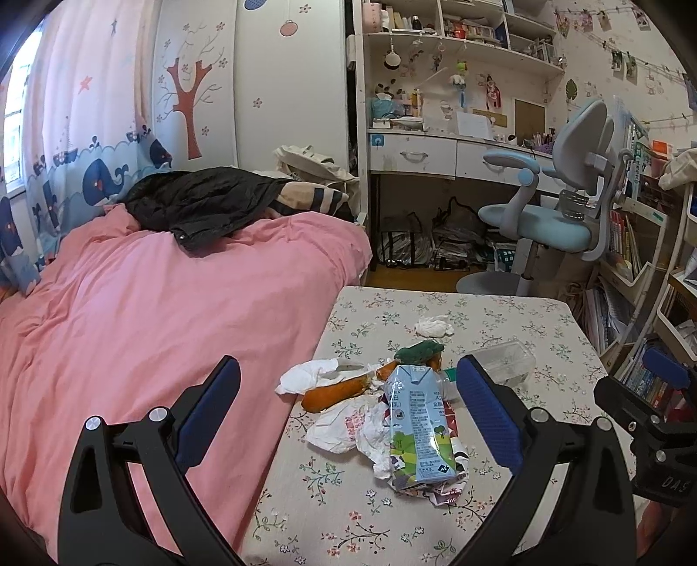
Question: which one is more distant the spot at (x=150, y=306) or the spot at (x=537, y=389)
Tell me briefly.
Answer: I'd go with the spot at (x=150, y=306).

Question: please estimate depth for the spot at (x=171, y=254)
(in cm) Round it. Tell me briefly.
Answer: Close to 51 cm.

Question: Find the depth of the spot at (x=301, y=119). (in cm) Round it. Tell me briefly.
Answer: Depth: 107 cm.

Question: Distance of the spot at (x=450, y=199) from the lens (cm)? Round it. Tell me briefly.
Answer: Looks like 163 cm.

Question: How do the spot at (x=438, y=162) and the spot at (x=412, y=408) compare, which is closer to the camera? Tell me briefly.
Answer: That's the spot at (x=412, y=408).

